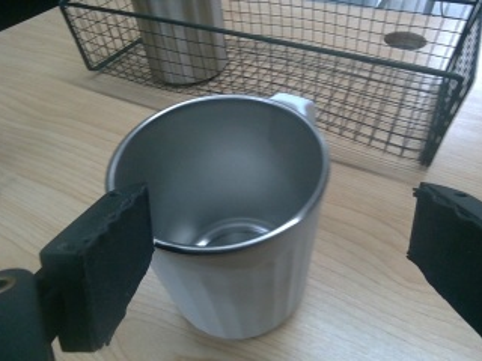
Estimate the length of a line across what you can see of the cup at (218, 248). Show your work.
Physical span ≈ 11.8 cm
Edges: (218, 97), (218, 336)
Apparent span = 336 − 97 = 239 px
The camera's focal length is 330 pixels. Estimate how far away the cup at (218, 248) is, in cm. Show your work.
Distance from the camera = focal length × physical span / apparent span = 330 × 11.8 / 239 = 16.3 cm
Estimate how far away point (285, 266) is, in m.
0.122
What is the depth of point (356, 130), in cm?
28.8
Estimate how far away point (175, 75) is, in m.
0.343
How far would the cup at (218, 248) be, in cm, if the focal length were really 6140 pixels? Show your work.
Distance from the camera = focal length × physical span / apparent span = 6140 × 11.8 / 239 = 303.1 cm
